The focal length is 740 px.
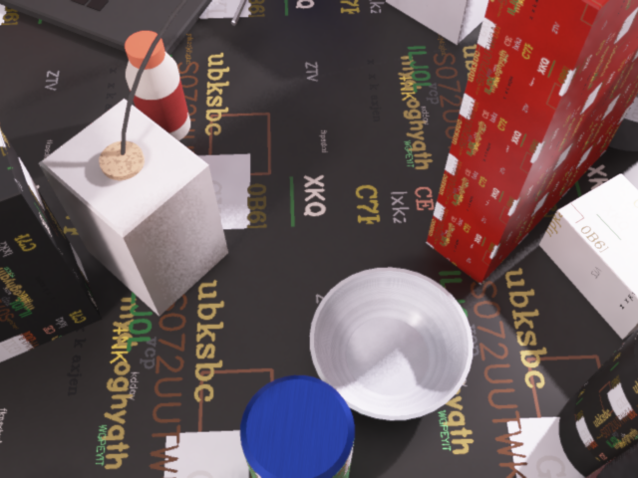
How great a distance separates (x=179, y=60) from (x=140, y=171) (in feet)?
0.85

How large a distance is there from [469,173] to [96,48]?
1.374ft

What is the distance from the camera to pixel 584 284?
586 millimetres

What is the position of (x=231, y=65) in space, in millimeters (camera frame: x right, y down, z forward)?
(-85, -170, 719)

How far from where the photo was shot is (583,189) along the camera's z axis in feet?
2.12

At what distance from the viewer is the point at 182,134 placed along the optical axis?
67.2 cm

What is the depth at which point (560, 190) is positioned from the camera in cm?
61.2

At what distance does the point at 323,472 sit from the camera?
408mm

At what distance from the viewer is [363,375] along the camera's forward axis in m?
0.56

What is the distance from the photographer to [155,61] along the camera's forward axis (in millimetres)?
592

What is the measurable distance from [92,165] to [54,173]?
0.03 meters

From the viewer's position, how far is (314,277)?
604 millimetres

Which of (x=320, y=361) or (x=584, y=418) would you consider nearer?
(x=584, y=418)

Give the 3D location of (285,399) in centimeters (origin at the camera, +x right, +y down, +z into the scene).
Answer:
(-1.9, 9.4, 42.8)

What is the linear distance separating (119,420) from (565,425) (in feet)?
1.06

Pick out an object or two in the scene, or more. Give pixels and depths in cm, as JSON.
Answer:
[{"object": "bottle", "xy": [158, 85], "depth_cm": 60.8}, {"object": "box", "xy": [621, 253], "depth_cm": 55.2}, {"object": "bowl", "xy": [391, 343], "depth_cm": 57.2}]
